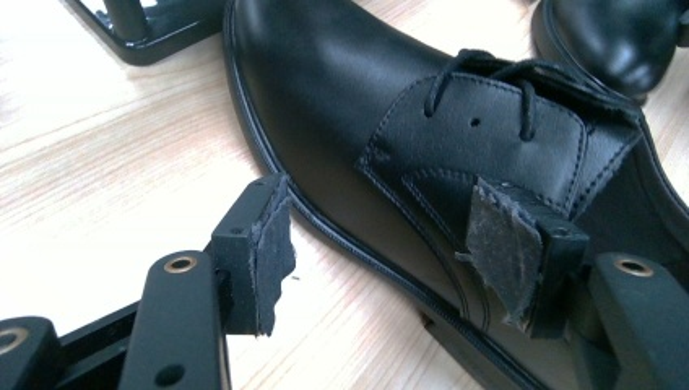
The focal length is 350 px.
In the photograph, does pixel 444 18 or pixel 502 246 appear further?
pixel 444 18

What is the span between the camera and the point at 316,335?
16.3 cm

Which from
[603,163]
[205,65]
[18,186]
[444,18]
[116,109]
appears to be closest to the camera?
[603,163]

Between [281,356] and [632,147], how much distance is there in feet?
0.518

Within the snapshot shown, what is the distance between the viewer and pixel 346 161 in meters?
0.147

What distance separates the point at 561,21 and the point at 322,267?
10.59 inches

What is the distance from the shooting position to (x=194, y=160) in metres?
0.183

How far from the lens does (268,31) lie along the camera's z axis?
17.5 cm

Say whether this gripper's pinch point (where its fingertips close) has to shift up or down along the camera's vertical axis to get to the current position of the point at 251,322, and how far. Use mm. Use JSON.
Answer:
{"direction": "down", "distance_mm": 26}

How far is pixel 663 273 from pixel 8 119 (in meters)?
0.249

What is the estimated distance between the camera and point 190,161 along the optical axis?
18.3 centimetres

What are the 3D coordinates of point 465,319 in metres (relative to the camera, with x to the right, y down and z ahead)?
(0.050, 0.051, 0.144)

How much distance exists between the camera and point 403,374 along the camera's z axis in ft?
0.543

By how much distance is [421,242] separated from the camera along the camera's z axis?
13.5cm

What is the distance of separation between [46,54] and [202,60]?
0.256 feet

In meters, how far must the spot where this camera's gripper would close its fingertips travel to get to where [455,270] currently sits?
0.037

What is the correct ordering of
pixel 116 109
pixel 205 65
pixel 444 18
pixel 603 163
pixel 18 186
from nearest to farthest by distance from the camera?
pixel 603 163, pixel 18 186, pixel 116 109, pixel 205 65, pixel 444 18

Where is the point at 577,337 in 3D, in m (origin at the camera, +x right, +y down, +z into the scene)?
(0.045, 0.028, 0.068)

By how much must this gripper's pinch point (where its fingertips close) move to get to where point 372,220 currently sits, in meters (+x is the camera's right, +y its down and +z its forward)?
(0.002, 0.009, 0.038)

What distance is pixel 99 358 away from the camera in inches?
2.37

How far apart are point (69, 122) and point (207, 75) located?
7.4 centimetres

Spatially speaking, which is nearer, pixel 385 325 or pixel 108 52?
pixel 385 325

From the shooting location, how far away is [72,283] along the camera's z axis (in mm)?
148

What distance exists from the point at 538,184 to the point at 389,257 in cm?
7.4

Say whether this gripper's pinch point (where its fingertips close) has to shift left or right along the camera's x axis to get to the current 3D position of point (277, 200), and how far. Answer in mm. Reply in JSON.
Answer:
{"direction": "left", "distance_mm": 28}

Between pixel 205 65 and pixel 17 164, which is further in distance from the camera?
pixel 205 65

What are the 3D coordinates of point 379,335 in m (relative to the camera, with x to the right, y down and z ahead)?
(0.017, 0.068, 0.170)
